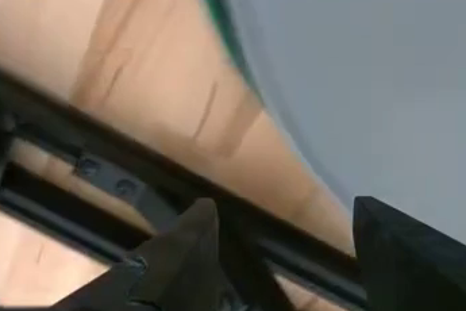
Looking at this image, is the grey plate at column 458, row 70 to the left of the gripper? Reply YES or NO.
=> NO
So the gripper's too close to the grey plate at column 458, row 70 — which way should it move in the image, up or down?
=> down
Advancing 6 inches: do the gripper fingertips pass the grey plate at column 458, row 70? Reply YES or NO.
=> YES
